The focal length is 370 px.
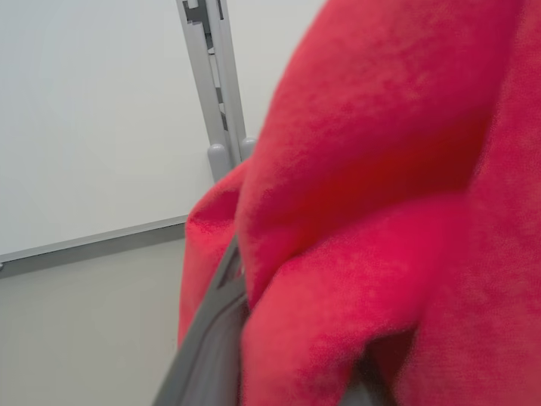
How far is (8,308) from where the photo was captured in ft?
2.571

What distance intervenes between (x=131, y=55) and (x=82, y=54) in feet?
0.271

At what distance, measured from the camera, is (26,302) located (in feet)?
2.598

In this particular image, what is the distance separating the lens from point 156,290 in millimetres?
776

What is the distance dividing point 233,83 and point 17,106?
39.5cm

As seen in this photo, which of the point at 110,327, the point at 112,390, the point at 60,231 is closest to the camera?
the point at 112,390

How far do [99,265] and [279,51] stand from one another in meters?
0.626

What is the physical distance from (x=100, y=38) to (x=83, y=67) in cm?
6.0

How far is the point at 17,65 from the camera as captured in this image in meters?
0.617

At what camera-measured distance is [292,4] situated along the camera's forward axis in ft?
2.166

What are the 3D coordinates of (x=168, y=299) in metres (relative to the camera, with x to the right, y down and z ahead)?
(-0.207, 0.197, 0.750)

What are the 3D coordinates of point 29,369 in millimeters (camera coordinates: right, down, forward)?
(-441, 305, 657)

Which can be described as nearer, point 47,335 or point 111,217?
point 47,335

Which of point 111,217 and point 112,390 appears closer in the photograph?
point 112,390

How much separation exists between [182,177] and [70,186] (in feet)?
0.754

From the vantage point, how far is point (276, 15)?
0.664m

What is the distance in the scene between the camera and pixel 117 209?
0.812 metres

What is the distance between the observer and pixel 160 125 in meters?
0.730

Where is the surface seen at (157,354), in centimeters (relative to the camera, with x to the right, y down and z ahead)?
(-20.0, 27.0, 65.1)

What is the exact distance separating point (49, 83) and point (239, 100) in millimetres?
344

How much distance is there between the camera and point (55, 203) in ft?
2.532

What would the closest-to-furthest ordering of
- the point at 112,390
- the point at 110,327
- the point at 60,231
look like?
the point at 112,390
the point at 110,327
the point at 60,231

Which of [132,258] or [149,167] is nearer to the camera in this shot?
[149,167]
